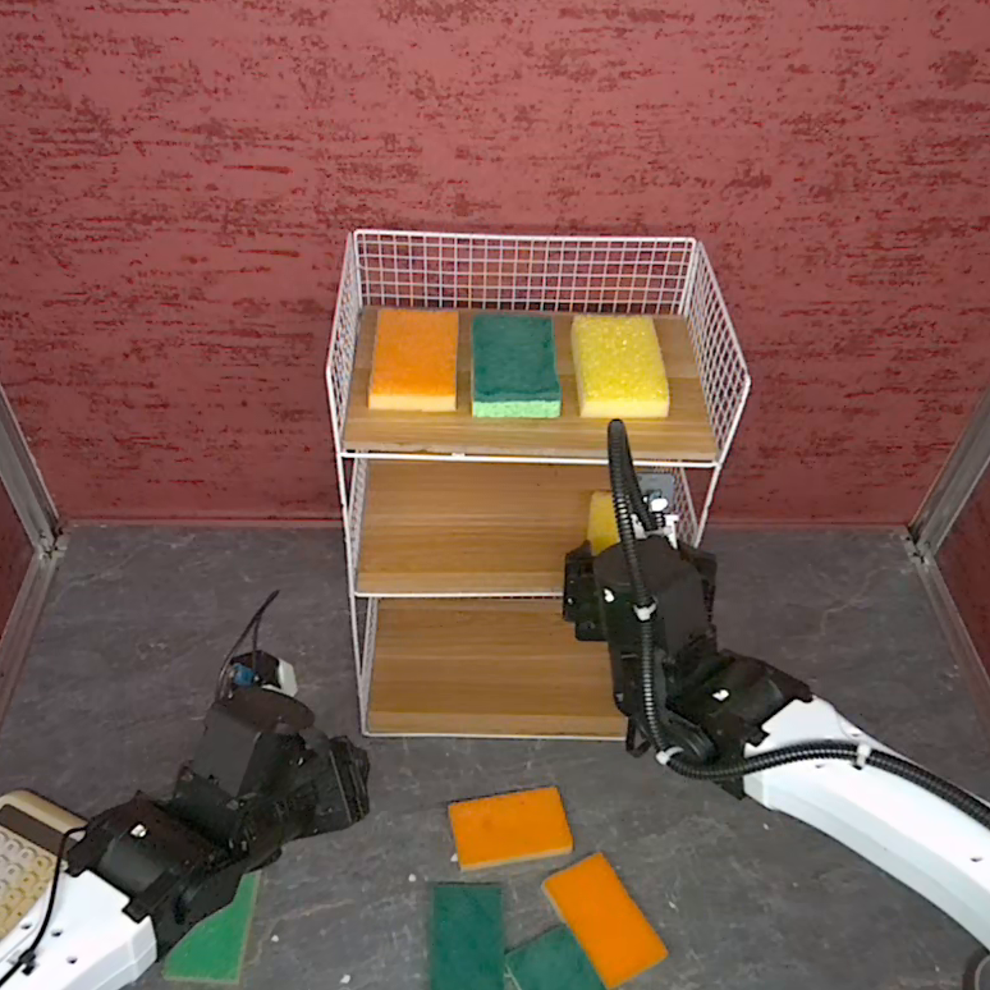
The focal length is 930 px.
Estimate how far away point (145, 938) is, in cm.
52.1
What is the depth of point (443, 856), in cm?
94.7
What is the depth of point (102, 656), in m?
1.112
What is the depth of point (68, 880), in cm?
52.5
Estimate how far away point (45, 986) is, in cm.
47.8
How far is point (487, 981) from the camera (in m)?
0.859
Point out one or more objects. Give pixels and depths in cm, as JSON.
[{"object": "dark green sponge upright", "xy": [466, 925], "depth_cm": 89.1}]
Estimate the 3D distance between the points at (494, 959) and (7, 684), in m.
0.671
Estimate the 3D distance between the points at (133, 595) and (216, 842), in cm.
63.9
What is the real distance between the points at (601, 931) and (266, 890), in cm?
33.0
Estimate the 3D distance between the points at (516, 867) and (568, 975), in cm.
12.3
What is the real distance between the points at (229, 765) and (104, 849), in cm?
8.7
